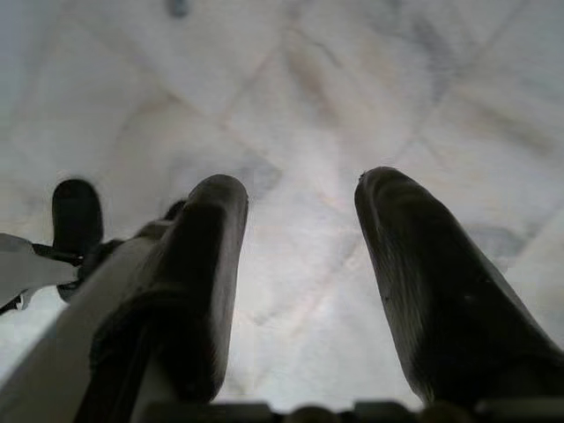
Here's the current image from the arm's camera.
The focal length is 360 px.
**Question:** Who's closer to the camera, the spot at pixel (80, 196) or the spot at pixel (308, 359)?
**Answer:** the spot at pixel (80, 196)

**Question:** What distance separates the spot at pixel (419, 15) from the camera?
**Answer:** 0.634 m

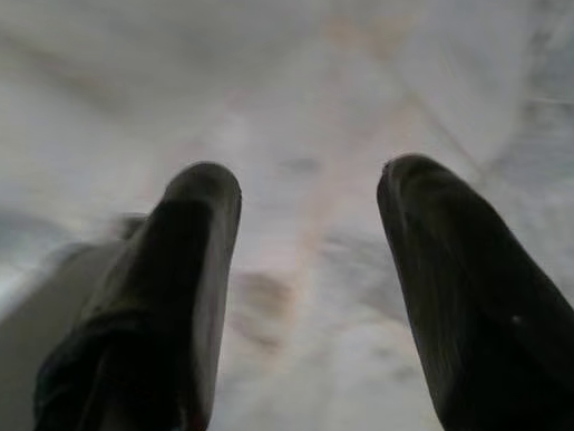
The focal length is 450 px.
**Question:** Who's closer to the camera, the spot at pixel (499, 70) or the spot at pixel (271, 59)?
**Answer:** the spot at pixel (271, 59)

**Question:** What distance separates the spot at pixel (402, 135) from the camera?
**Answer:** 0.655 m

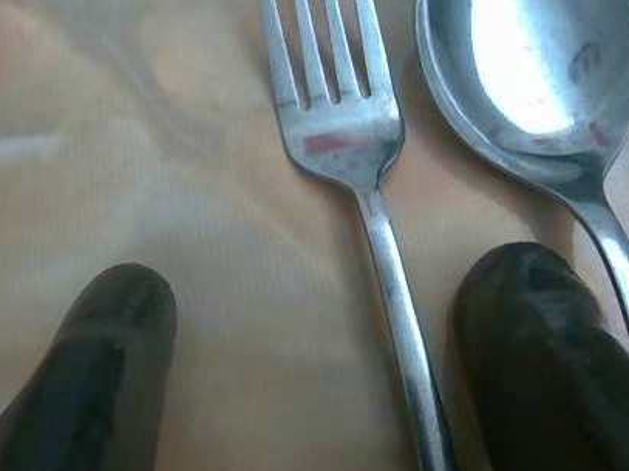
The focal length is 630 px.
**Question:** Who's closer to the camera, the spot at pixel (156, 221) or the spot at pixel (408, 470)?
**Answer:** the spot at pixel (408, 470)

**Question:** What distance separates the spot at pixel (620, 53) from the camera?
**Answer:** 0.117 m

